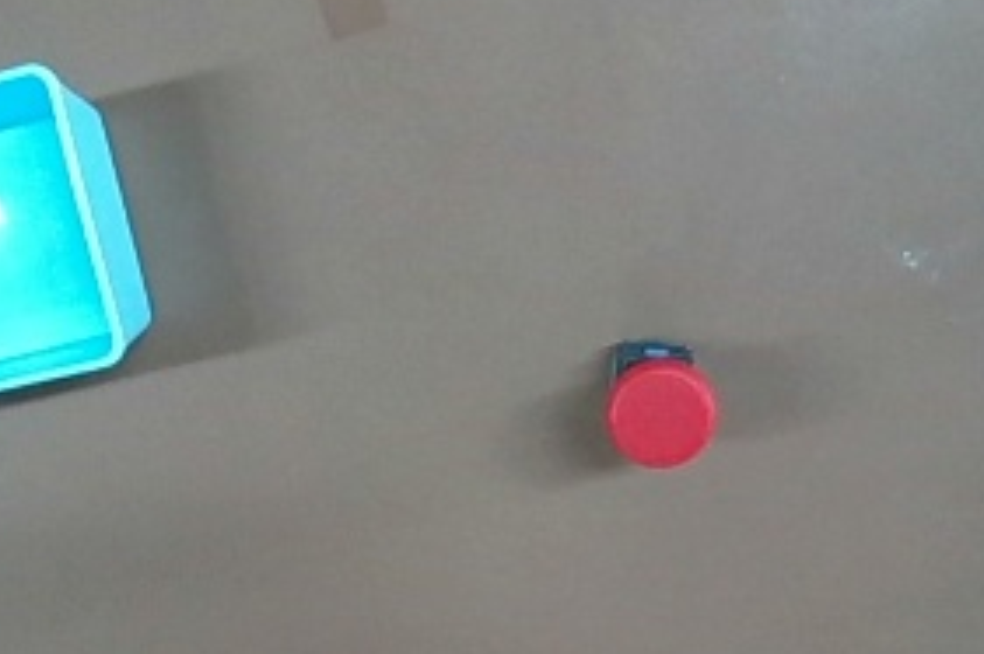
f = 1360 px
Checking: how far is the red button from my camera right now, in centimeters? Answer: 47.4 cm
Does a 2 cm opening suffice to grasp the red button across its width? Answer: Nope
